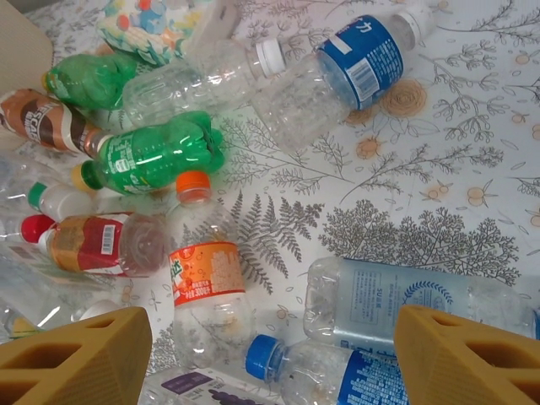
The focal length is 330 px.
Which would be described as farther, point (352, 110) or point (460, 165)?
point (352, 110)

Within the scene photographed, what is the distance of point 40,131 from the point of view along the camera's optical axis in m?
0.363

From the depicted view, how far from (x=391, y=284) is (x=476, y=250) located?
87 millimetres

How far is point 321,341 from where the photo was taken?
224 millimetres

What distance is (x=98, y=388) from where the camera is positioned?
6.8cm

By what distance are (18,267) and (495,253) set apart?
40.6 centimetres

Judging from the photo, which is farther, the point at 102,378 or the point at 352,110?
the point at 352,110

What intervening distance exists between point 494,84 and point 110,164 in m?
0.342

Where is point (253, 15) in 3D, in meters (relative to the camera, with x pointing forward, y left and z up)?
(0.381, 0.020, 0.215)

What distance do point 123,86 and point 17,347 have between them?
315 mm

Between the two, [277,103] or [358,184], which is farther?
[358,184]

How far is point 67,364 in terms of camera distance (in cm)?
6.2

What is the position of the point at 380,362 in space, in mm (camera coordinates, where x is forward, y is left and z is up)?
(214, -71, -104)

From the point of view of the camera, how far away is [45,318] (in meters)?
0.287

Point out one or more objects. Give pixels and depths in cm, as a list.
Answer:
- dozen-odd bottles (152,152): 29.6 cm

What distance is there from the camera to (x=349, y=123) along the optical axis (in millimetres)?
307

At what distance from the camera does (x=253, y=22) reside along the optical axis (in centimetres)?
37.8

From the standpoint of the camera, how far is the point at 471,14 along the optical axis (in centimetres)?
29.8
